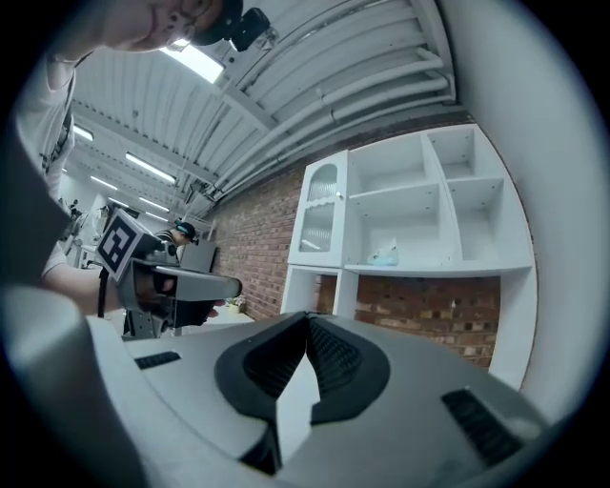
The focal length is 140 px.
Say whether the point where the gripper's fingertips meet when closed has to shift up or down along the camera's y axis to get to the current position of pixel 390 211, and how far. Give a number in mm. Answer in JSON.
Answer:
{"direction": "up", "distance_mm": 216}

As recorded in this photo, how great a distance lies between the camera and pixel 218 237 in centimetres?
247.0

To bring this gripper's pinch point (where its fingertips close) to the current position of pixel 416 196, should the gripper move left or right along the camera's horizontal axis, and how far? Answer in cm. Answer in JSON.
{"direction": "right", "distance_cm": 48.3}

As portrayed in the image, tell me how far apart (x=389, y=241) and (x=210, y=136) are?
2.697 metres

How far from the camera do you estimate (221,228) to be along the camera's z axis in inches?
99.60

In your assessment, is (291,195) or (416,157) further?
(291,195)

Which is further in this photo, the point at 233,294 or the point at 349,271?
the point at 349,271

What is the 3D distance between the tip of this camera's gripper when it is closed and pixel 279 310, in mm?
1110

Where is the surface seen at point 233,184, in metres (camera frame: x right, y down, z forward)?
(-1.237, -0.998, 2.201)

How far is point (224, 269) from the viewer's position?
193.4 cm

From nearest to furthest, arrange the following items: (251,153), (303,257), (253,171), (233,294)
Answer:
(233,294) < (303,257) < (251,153) < (253,171)

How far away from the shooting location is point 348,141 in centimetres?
119.8

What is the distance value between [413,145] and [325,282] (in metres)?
0.942

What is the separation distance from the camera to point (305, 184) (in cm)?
84.4

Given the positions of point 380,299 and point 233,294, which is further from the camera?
point 380,299

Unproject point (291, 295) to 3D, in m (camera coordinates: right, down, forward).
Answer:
(-0.075, 0.272, 0.710)

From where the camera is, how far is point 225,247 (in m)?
2.128

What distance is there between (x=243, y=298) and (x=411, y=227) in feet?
5.036

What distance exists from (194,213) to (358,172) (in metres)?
5.248

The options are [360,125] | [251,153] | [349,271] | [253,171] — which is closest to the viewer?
[349,271]

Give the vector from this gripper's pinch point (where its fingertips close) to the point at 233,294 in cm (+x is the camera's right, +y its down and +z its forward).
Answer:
(-8.7, 1.4, 6.2)

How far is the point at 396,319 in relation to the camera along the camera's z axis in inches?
24.22

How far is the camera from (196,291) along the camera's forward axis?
5.49 inches

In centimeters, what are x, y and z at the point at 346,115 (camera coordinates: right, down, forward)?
(34.4, -107.7, 95.9)

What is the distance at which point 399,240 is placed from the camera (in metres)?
0.663

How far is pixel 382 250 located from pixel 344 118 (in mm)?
1236

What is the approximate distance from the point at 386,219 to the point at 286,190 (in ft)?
3.723
